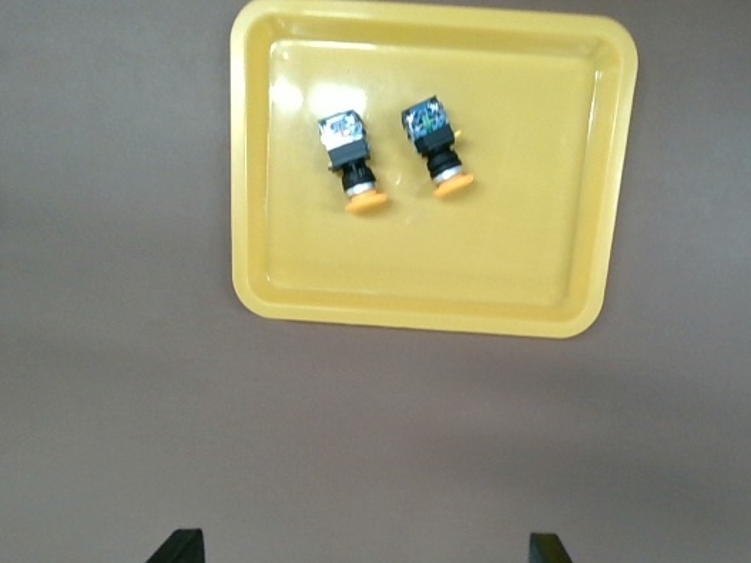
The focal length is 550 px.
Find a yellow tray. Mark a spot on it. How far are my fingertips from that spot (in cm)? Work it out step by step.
Where the fingertips would meet: pixel (372, 545), depth ≈ 16.4 cm
Yellow tray: pixel (532, 243), depth ≈ 50.8 cm
Forward = object depth - fingertip depth = 50.8 - 16.4 = 34.4 cm
Right of the fingertips ≈ 12.5 cm
Down from the fingertips ≈ -15.3 cm
Straight-line distance = √(forward² + right² + down²) = √(34.4² + 12.5² + (-15.3)²) = 39.7 cm
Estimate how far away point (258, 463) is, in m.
0.56
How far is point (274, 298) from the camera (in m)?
0.51
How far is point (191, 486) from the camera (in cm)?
57.3
